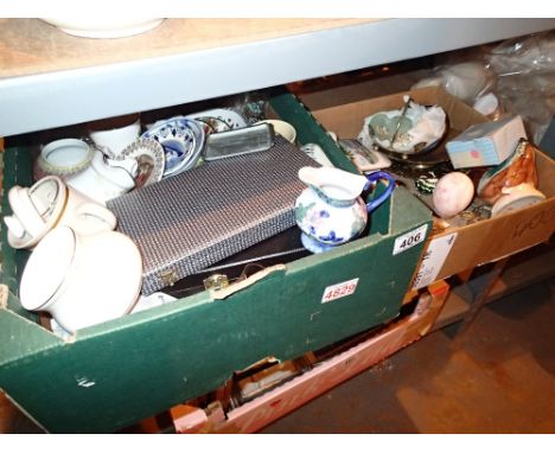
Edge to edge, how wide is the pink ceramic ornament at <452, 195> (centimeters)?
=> 5.8 cm
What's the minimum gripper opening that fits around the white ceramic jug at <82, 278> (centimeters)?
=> 12.7 cm
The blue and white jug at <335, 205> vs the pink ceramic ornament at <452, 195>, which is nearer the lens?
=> the blue and white jug
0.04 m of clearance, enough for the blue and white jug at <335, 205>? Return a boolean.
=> false
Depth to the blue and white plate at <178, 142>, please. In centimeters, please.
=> 76.9 cm
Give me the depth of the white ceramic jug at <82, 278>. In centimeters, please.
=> 56.6 cm
